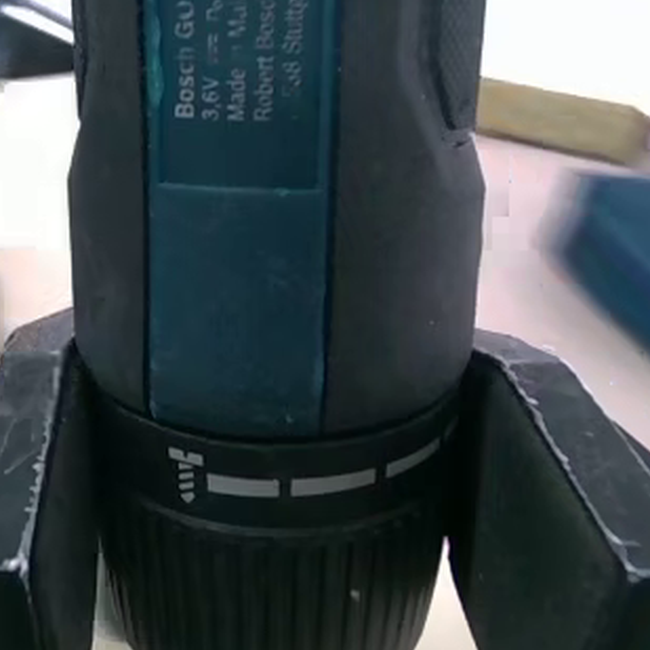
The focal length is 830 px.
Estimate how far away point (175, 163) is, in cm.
6.4
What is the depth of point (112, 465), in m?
0.075
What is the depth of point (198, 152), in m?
0.063
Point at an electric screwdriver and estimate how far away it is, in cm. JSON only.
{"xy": [278, 177], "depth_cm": 6.3}
